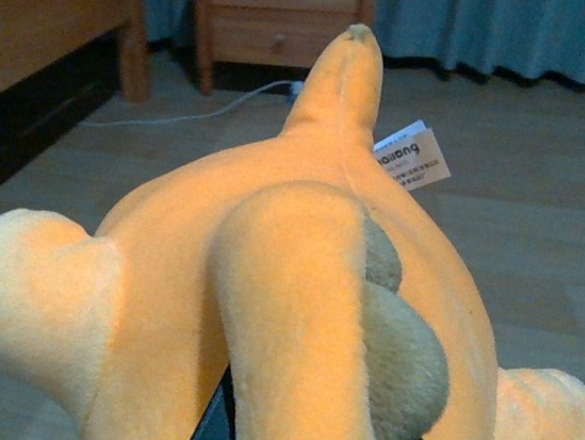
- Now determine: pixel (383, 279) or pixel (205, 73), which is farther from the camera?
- Pixel (205, 73)
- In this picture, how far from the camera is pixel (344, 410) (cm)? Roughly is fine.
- 6 cm
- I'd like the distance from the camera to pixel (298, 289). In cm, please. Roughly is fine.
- 7 cm
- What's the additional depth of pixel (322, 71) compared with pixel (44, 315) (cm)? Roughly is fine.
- 10 cm
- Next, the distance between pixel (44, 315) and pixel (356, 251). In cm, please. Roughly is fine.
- 9 cm
